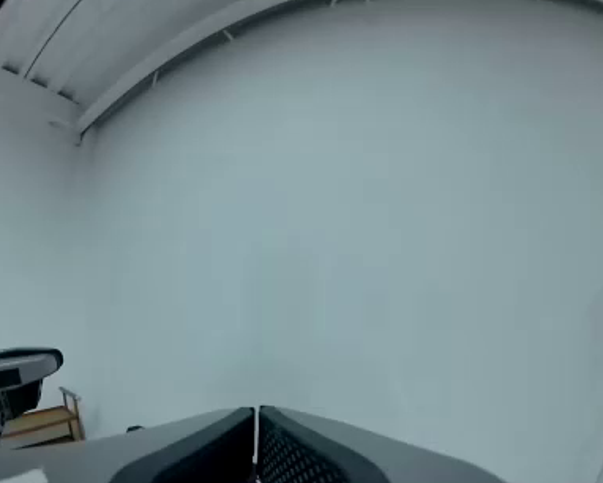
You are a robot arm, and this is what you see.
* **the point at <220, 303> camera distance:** 86.7cm
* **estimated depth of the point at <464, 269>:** 68.6cm
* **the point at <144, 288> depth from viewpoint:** 100.9cm
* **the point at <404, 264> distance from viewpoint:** 73.5cm
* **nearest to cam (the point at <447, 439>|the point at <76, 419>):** the point at <447, 439>
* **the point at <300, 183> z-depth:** 89.7cm
